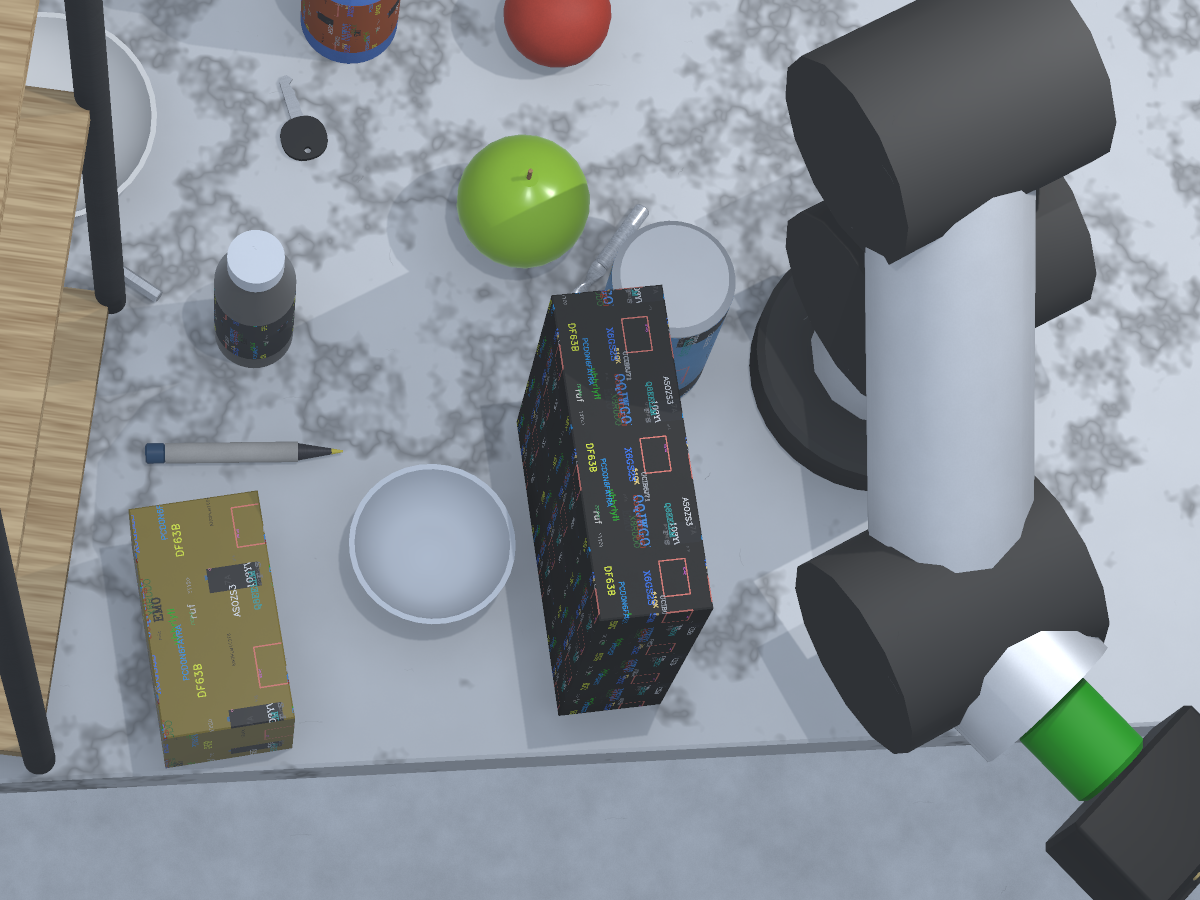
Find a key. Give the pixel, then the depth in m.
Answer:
[300, 129], 1.836 m

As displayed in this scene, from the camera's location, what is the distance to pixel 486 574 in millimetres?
1759

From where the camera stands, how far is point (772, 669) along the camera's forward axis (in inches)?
69.78

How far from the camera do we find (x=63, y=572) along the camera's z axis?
68.24 inches

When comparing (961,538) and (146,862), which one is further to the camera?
(146,862)

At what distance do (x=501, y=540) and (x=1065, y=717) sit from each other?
1.080 ft

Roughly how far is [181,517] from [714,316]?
298 millimetres

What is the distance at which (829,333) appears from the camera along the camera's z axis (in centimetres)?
168.4

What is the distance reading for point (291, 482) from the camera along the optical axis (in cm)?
177.5

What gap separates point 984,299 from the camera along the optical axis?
1554 millimetres

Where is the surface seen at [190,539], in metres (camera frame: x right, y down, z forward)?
(-0.213, 0.047, 1.685)

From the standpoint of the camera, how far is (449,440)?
179.2 cm

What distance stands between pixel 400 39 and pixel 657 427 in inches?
14.94

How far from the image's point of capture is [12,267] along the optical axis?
1.501 meters

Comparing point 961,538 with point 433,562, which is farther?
point 433,562

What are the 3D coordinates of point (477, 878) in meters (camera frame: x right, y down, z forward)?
(-0.101, 0.352, 2.662)

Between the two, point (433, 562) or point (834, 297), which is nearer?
point (834, 297)

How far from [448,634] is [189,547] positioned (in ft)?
0.522

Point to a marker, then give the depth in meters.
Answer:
(232, 452), 1.765 meters
